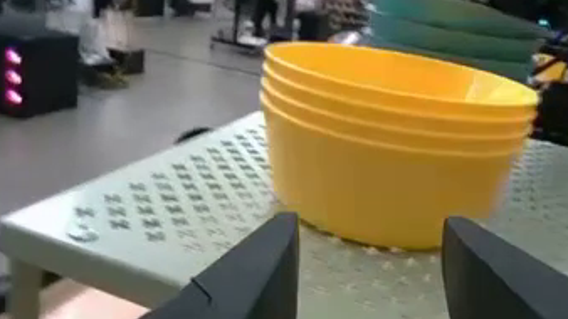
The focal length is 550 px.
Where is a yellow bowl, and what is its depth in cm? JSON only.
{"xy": [378, 193], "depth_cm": 20.8}
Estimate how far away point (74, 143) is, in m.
2.934
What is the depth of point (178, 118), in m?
3.596
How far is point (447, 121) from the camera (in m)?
0.196
